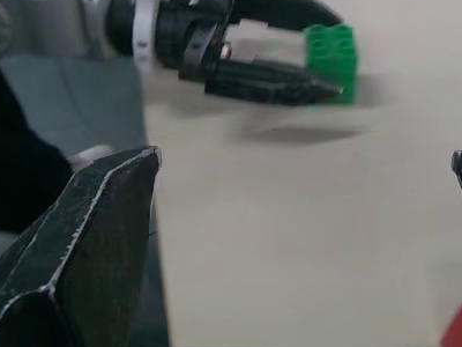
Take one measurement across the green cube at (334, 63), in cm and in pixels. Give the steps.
True size ≈ 2.9 cm
Opposite edges: (306, 66), (357, 62)
Apparent size = √((357 − 306)² + (66 − 62)²) = 51 px
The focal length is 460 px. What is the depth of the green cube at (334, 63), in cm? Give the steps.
Depth = focal length × true size / apparent size = 460 × 2.9 / 51 = 26.2 cm
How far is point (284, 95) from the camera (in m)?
0.26
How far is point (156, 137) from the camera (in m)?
0.28
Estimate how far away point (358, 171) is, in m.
0.25
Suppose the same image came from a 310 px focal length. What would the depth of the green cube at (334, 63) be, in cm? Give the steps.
Depth = focal length × true size / apparent size = 310 × 2.9 / 51 = 17.6 cm
